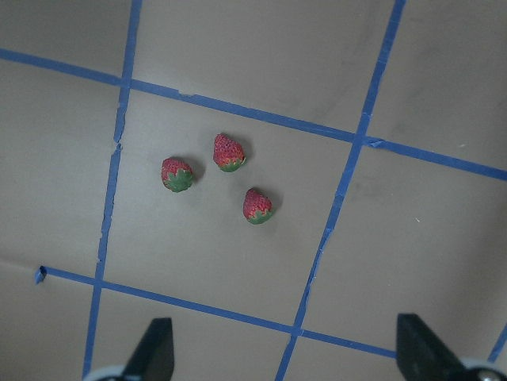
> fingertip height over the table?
roughly 24.1 cm
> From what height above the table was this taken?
roughly 37.9 cm
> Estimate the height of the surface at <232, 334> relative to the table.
roughly 0.0 cm
